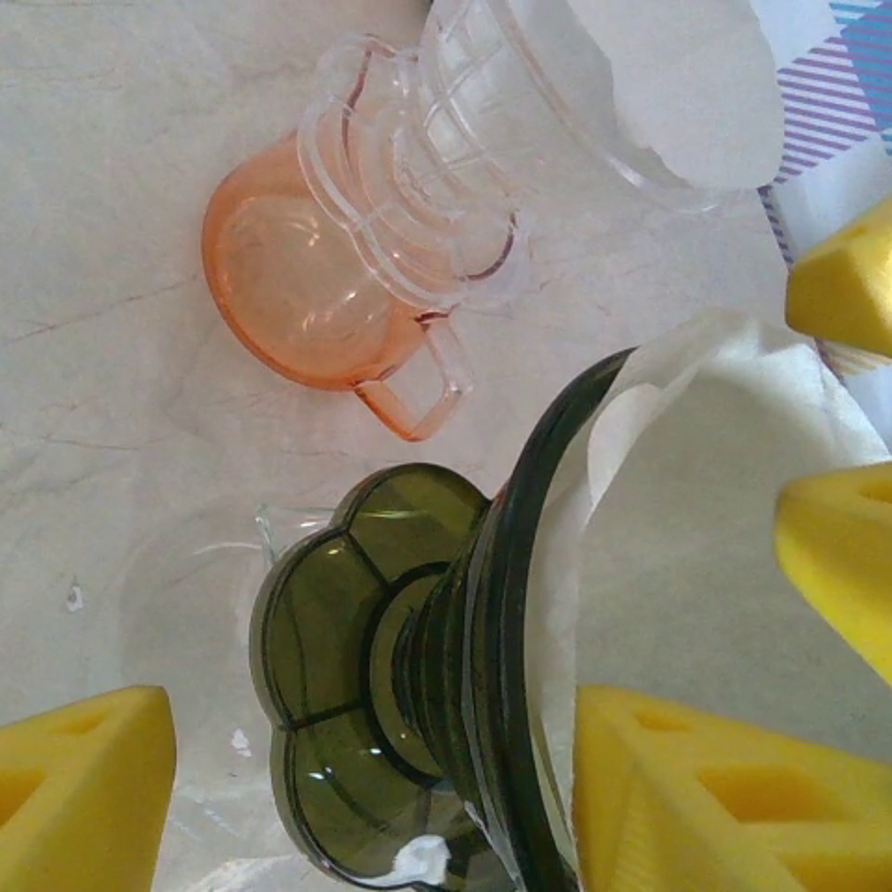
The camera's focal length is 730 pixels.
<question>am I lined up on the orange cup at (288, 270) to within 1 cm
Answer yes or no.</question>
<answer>No</answer>
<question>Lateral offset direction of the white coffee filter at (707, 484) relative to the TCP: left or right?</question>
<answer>It's right for the white coffee filter at (707, 484).</answer>
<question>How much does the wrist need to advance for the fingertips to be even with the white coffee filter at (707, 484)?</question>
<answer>Approximately 4.7 cm.</answer>
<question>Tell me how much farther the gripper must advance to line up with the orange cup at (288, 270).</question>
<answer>It's 23.7 cm.</answer>
